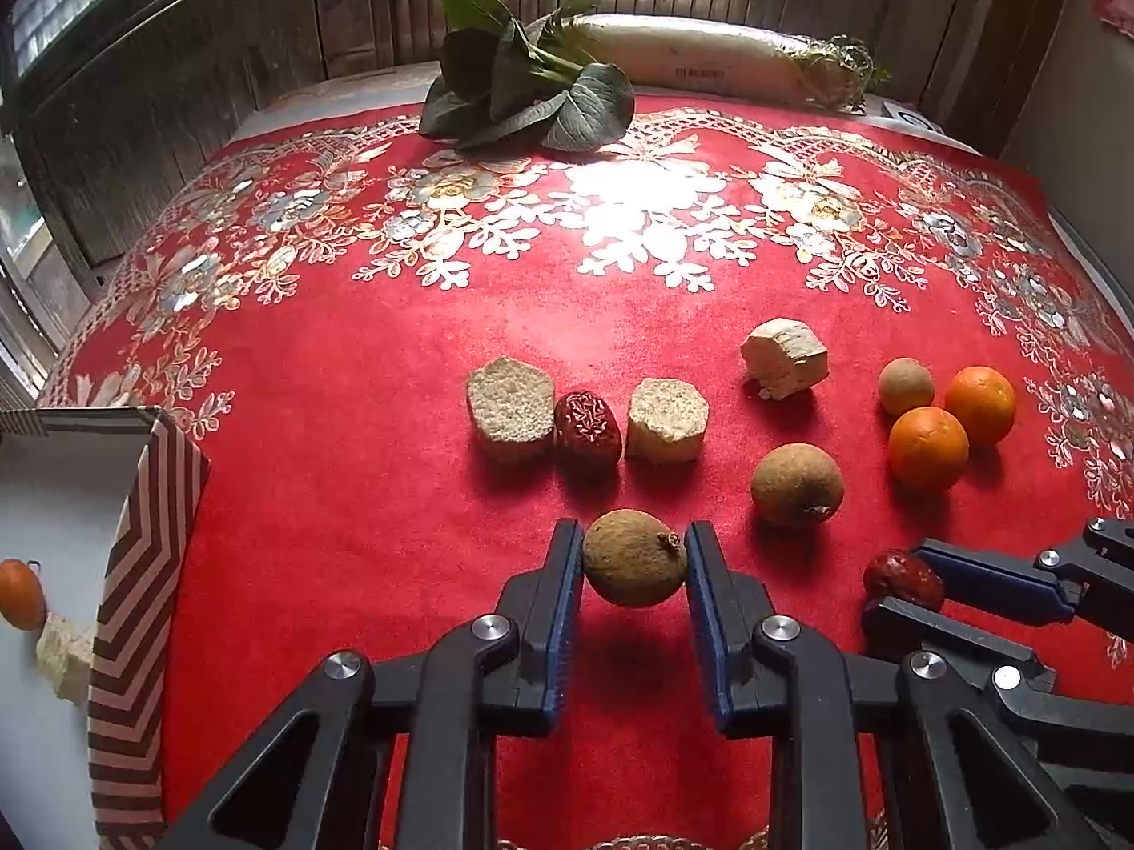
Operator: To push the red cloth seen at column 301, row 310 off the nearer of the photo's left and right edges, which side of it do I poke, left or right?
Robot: right
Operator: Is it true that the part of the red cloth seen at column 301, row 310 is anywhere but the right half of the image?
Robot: yes
